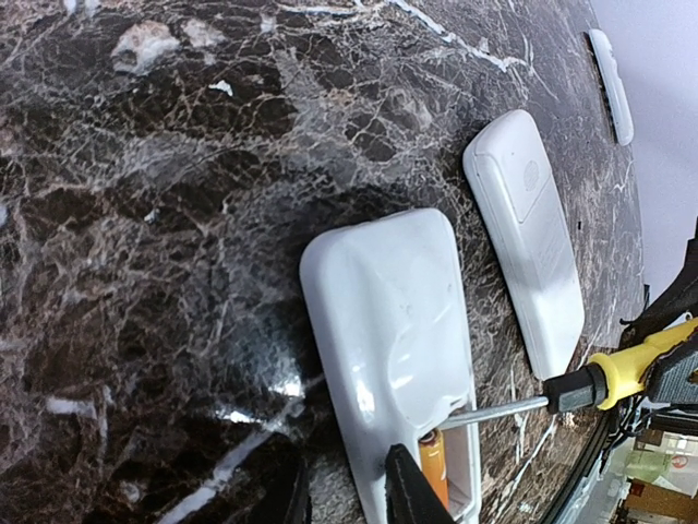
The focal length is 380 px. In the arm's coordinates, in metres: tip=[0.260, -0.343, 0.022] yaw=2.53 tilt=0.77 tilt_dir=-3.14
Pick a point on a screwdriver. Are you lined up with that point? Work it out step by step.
Screwdriver: at (612, 377)
Going straight down, the gripper lands at: (348, 462)
Error right in the image ≈ 0.063 m
Error up in the image ≈ 0.018 m
Image right, in the arm's axes = (cos(yaw), sin(yaw)) = (cos(2.53), sin(2.53)) = (-0.819, 0.574)
Image up, in the arm's axes = (-sin(yaw), cos(yaw)) = (-0.574, -0.819)
Move = error right × image right + error up × image up = 0.063 × (-0.819, 0.574) + 0.018 × (-0.574, -0.819) = (-0.062, 0.021) m
Goal = tip + move = (0.260, -0.343) + (-0.062, 0.021) = (0.198, -0.322) m
Length of the move = √((-0.062)² + 0.021²) = 0.065 m
Lined up (within 0.02 m)? 0.065 ≥ 0.02, so no
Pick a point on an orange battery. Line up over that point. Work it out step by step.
Orange battery: at (432, 448)
Going straight down, the gripper lands at: (348, 462)
Error right in the image ≈ 0.022 m
Error up in the image ≈ 0.000 m
Image right, in the arm's axes = (cos(yaw), sin(yaw)) = (cos(2.53), sin(2.53)) = (-0.819, 0.574)
Image up, in the arm's axes = (-sin(yaw), cos(yaw)) = (-0.574, -0.819)
Move = error right × image right + error up × image up = 0.022 × (-0.819, 0.574) + 0.000 × (-0.574, -0.819) = (-0.018, 0.013) m
Goal = tip + move = (0.260, -0.343) + (-0.018, 0.013) = (0.242, -0.330) m
Length of the move = √((-0.018)² + 0.013²) = 0.022 m
Already lined up (within 0.02 m)? 0.022 ≥ 0.02, so no
